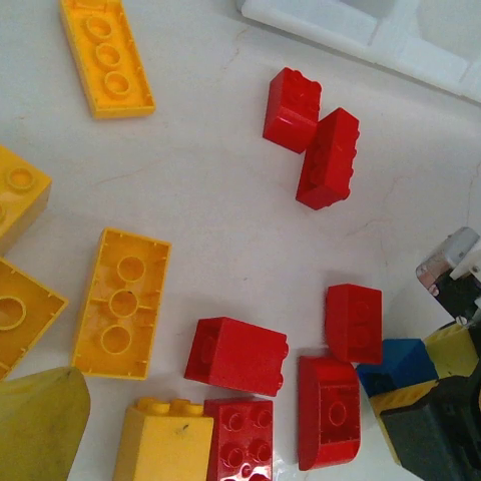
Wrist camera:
What's the range from the camera to the yellow brick at (x=1, y=190)? Measure in cm. Answer in JSON.
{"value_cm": 14.4}
Tell me how long the red lego at (x=234, y=355) is, end to end. Measure in cm. Answer in JSON.
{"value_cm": 4.7}
how wide would u say the red lego at (x=234, y=355) is
Measure in cm. Answer in JSON.
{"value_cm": 3.1}
